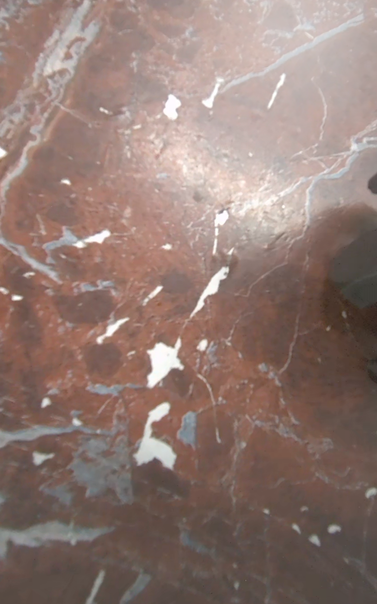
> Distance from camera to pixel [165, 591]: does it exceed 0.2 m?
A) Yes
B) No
B)
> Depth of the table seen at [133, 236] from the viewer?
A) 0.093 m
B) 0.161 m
A)
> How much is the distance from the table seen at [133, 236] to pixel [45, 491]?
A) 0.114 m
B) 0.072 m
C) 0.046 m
B)
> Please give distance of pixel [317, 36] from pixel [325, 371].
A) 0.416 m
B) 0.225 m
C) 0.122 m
C)
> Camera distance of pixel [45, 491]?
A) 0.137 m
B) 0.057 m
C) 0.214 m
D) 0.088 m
D)
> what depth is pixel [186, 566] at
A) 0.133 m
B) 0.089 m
B)
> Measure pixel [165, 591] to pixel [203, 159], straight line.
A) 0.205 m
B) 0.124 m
B)
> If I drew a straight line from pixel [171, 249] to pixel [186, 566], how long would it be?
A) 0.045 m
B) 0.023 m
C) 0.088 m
C)
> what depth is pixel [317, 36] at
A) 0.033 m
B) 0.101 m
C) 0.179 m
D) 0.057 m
B)
